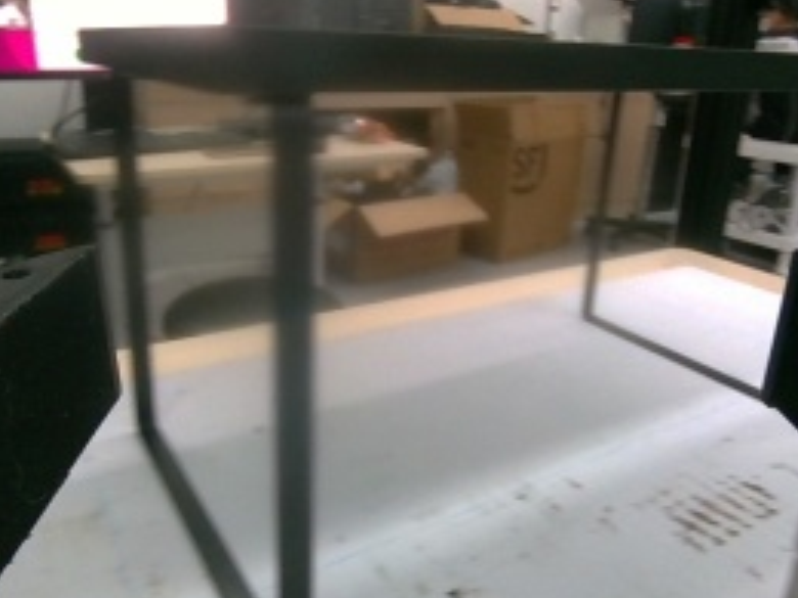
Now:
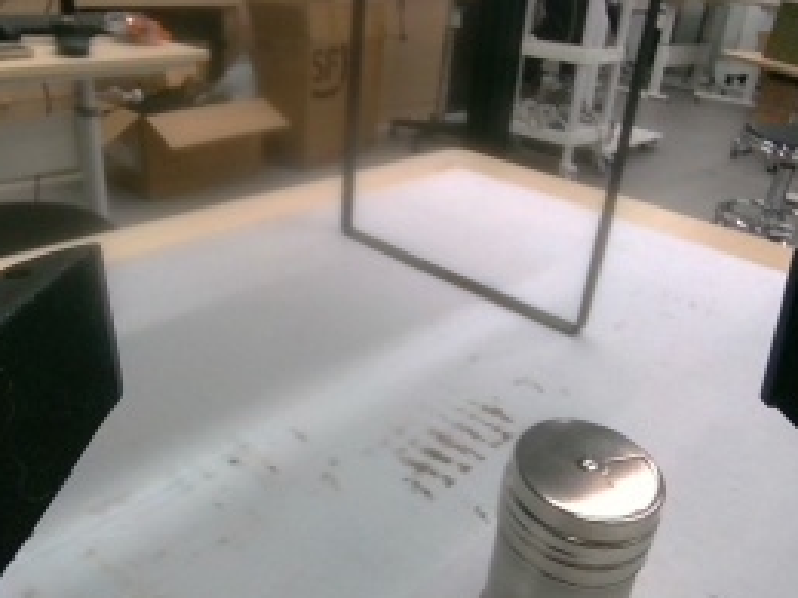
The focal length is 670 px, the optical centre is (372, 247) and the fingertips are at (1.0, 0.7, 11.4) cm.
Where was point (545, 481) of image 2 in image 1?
out of view
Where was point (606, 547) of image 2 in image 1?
out of view
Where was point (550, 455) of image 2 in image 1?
out of view
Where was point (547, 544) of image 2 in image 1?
out of view
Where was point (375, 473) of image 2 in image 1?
[648, 524]
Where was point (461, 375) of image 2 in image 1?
[719, 453]
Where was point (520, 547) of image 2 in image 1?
out of view
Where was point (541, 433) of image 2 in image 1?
out of view
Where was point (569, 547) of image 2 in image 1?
out of view
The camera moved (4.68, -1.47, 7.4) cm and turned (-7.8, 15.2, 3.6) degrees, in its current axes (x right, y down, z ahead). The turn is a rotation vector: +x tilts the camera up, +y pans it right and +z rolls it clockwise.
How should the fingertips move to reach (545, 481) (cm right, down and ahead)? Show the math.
In image 1: out of view, so can't triangulate
Depth ≈ 17.0 cm
Right of the camera = (x - centre x) × depth / focal length = (545 - 372) × 17.0 / 670 = 4.4 cm
Down from the camera = (y - centre y) × depth / focal length = (481 - 247) × 17.0 / 670 = 5.9 cm
From the fingertips = (right, down, depth) - fingertips = (4.4, 5.9, 17.0) - (1.0, 0.7, 11.4) = (3.4, 5.2, 5.6) cm
Between the fingers? no
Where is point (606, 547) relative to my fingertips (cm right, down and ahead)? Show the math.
In image 1: out of view, so can't triangulate
Depth ≈ 16.3 cm
Right of the camera = (x - centre x) × depth / focal length = (606 - 372) × 16.3 / 670 = 5.7 cm
Down from the camera = (y - centre y) × depth / focal length = (547 - 247) × 16.3 / 670 = 7.3 cm
From the fingertips = (right, down, depth) - fingertips = (5.7, 7.3, 16.3) - (1.0, 0.7, 11.4) = (4.7, 6.6, 4.9) cm
Between the fingers? no
